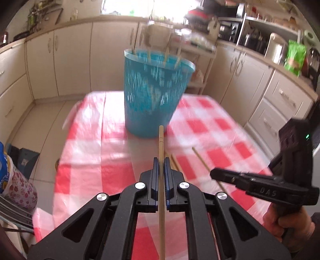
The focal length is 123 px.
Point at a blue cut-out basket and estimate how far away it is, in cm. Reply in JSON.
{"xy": [154, 96], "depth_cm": 18.6}
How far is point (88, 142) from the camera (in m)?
0.21
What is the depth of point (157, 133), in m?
0.26
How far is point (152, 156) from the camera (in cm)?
23.0
